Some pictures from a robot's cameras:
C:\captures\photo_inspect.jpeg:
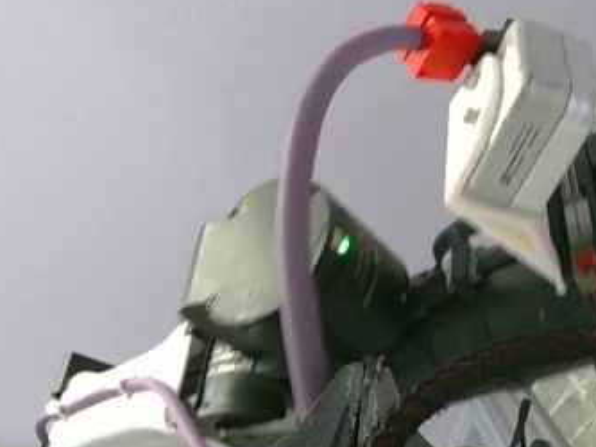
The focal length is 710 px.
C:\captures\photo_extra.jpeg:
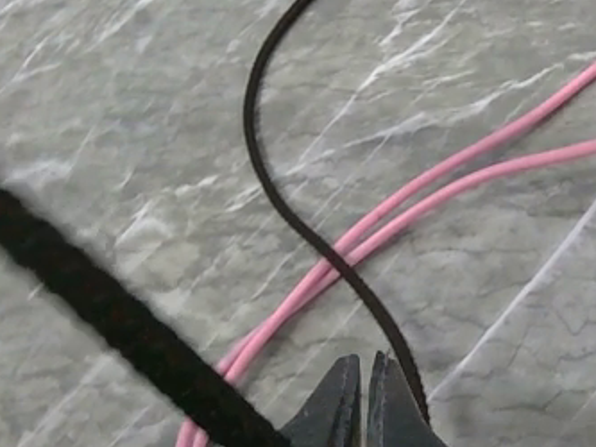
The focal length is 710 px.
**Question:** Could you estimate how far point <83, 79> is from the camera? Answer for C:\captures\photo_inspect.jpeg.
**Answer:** 77.0cm.

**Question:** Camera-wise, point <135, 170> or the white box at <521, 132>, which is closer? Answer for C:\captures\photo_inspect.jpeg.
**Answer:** The white box at <521, 132>.

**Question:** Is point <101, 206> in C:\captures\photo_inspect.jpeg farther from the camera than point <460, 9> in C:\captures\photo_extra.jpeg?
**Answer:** Yes.

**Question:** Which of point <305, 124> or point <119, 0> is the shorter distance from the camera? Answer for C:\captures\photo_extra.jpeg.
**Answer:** Point <305, 124>.

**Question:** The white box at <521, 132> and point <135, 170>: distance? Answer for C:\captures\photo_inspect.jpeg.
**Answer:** 65.5cm.

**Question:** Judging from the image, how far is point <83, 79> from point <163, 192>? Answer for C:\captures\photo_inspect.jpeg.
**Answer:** 13.8cm.

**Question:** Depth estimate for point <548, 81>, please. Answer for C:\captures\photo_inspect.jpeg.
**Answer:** 18.0cm.

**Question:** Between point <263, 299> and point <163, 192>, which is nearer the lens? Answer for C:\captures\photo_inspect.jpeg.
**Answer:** Point <263, 299>.

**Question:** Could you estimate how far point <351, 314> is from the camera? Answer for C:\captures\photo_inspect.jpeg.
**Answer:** 23.4cm.

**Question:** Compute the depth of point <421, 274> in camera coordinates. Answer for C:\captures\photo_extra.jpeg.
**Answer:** 21.9cm.

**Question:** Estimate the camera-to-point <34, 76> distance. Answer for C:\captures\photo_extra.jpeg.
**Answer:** 37.9cm.

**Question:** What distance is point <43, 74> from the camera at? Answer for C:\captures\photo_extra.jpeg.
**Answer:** 37.6cm.

